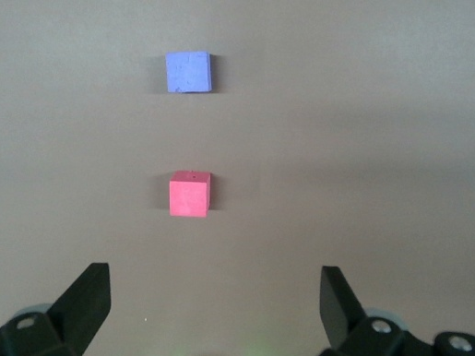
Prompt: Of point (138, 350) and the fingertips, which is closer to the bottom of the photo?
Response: point (138, 350)

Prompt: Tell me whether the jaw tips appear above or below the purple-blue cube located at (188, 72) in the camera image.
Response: below

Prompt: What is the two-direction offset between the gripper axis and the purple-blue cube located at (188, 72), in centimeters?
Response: left: 6 cm, then up: 15 cm

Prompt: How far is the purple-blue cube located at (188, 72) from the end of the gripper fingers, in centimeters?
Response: 42 cm

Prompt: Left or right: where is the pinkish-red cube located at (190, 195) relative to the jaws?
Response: left

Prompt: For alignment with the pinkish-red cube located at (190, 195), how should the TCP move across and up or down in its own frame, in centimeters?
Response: left: 7 cm, then down: 4 cm

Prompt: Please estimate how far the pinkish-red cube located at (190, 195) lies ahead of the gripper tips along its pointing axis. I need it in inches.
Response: 16 in

